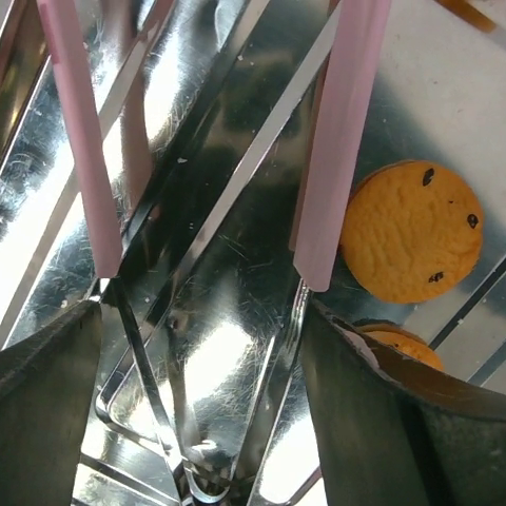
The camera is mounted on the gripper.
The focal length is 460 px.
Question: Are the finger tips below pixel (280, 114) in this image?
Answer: Yes.

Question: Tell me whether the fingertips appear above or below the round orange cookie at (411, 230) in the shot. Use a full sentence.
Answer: The fingertips appear below the round orange cookie at (411, 230) in the shot.

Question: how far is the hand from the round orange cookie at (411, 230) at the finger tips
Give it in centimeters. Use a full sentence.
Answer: The Euclidean distance from the gripper fingertips to the round orange cookie at (411, 230) is 7.0 centimeters.

